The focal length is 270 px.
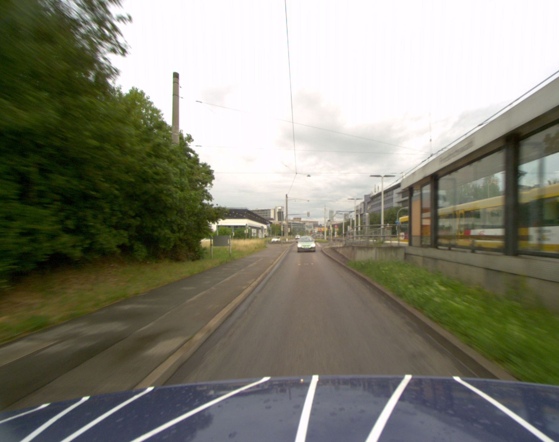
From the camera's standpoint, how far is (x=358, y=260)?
11.8m

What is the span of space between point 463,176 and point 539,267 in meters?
4.33

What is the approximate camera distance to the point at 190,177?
46.5 ft

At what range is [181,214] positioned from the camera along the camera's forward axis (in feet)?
43.0

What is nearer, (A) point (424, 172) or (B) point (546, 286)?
(B) point (546, 286)

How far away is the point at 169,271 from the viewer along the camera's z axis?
37.9 ft

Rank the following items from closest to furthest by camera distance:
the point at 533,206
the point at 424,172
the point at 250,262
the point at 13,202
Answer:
the point at 533,206 < the point at 13,202 < the point at 424,172 < the point at 250,262

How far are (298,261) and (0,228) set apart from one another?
13.9 metres

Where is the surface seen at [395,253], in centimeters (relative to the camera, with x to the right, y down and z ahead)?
(483, 132, 1065)

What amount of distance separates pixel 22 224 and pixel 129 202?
3.74 meters

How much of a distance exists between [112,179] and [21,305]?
3.04 metres

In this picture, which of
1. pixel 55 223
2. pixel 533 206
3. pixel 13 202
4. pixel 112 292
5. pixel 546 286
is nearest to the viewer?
pixel 546 286

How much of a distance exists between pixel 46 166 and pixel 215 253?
48.4 ft

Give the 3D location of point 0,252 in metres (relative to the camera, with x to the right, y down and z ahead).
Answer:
(-4.20, 0.50, 4.83)

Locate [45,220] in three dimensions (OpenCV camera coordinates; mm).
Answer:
(-4108, 24, 5560)

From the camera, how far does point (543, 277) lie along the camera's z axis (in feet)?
12.1

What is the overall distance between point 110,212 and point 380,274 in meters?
8.00

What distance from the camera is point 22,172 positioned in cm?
493

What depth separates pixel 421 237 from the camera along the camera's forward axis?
9.11 metres

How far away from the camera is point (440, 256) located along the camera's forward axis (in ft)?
24.3

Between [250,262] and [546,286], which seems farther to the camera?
[250,262]

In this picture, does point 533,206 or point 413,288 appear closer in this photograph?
point 533,206

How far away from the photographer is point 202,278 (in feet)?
33.8
